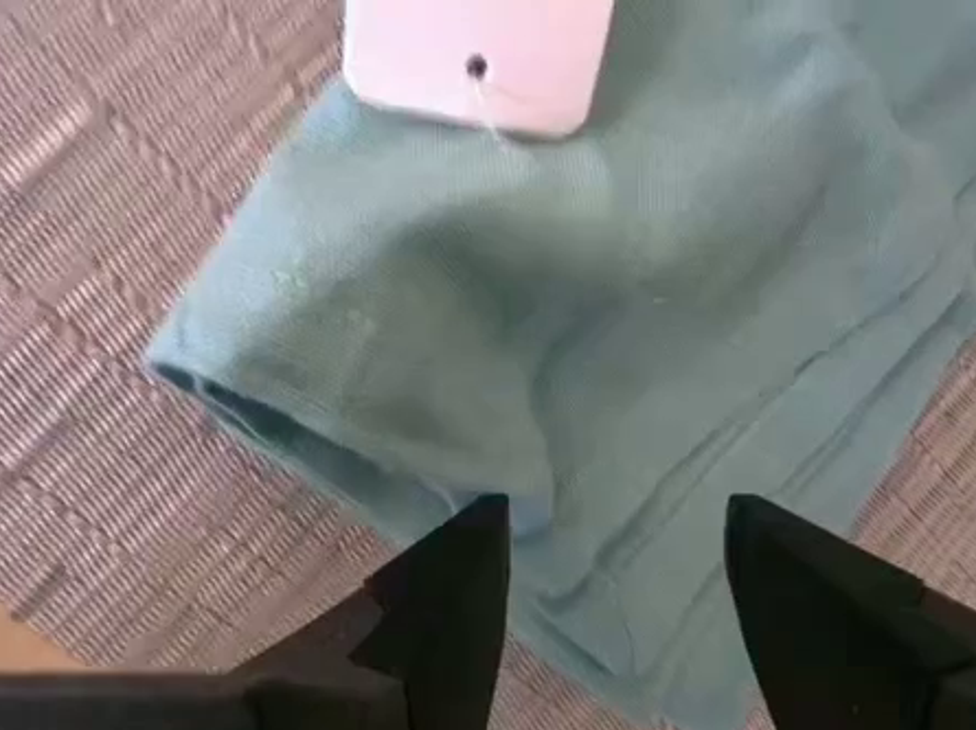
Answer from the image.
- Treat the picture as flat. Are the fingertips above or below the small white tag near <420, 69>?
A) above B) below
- B)
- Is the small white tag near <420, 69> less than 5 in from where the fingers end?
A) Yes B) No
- A)
